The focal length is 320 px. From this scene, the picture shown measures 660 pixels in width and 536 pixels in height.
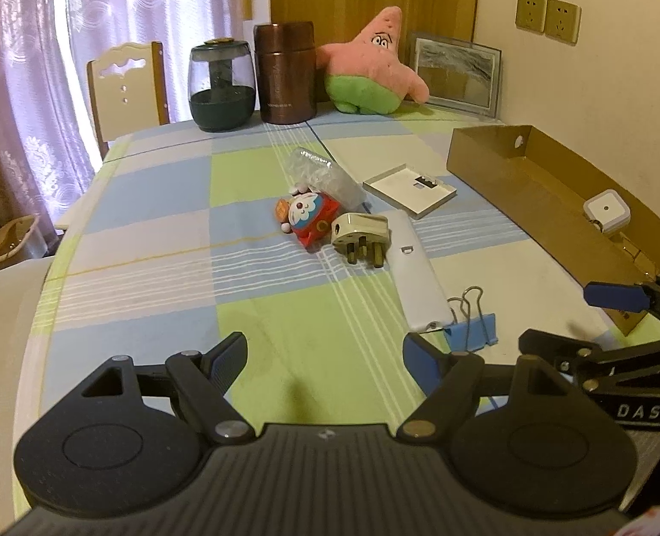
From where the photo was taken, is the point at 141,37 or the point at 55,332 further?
the point at 141,37

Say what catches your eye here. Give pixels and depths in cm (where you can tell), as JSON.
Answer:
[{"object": "chair", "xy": [127, 89], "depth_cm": 86.3}, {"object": "clear plastic case", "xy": [324, 179]}, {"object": "long white remote-like bar", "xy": [416, 270], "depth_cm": 27.0}, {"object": "brown cardboard tray", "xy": [506, 176], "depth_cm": 32.2}, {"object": "flat white box", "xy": [410, 191], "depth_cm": 37.4}, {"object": "cream three-pin plug", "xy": [363, 236], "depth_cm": 27.1}]

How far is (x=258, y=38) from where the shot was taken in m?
0.427

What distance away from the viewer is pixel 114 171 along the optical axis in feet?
1.342

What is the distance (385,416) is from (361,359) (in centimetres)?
4.7

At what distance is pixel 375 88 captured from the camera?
1.654 feet

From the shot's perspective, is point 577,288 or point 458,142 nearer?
point 577,288

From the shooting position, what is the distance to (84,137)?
104.1cm

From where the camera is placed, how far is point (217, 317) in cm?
24.1

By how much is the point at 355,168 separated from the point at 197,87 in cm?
32.1

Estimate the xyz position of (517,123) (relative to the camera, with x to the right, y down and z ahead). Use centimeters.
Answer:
(42.3, -32.1, 57.2)

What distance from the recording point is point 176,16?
91.6 centimetres

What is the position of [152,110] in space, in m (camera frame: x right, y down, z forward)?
(-0.642, -0.569, 0.923)

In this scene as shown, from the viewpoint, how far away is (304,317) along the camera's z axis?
24.6 centimetres

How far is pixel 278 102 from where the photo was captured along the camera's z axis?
50.2 cm

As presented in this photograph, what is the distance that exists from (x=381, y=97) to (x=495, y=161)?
0.287 m

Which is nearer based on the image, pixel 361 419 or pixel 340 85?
pixel 361 419

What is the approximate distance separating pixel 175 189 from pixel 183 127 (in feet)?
0.800
